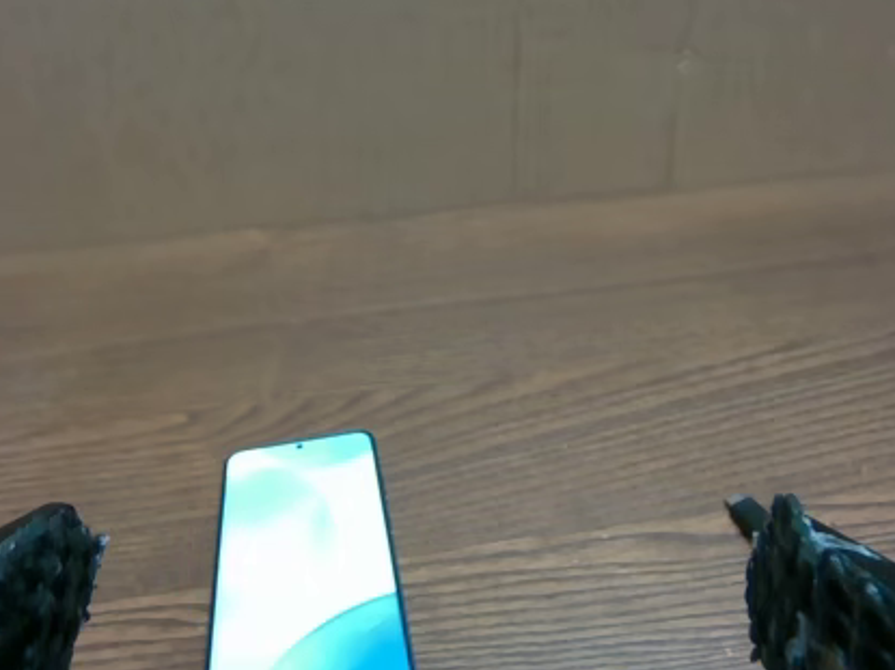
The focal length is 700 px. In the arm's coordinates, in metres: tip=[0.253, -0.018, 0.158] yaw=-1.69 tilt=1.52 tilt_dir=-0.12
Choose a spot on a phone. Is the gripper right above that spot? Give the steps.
Phone: at (307, 615)
Spot straight below the gripper: below the picture
Offset right in the picture ~ -0.052 m
Offset up in the picture ~ 0.109 m
Picture right, in the arm's axes = (cos(yaw), sin(yaw)) = (cos(-1.69), sin(-1.69)) = (-0.119, -0.993)
Picture up, in the arm's axes = (-sin(yaw), cos(yaw)) = (0.993, -0.119)
Move = offset right * picture right + offset up * picture up = -0.052 * (-0.119, -0.993) + 0.109 * (0.993, -0.119) = (0.114, 0.039) m
Goal = tip + move = (0.253, -0.018) + (0.114, 0.039) = (0.367, 0.021) m
Length of the move = sqrt(0.114**2 + 0.039**2) = 0.120 m
Lined up (within 0.02 m)? 0.120 >= 0.02, so no
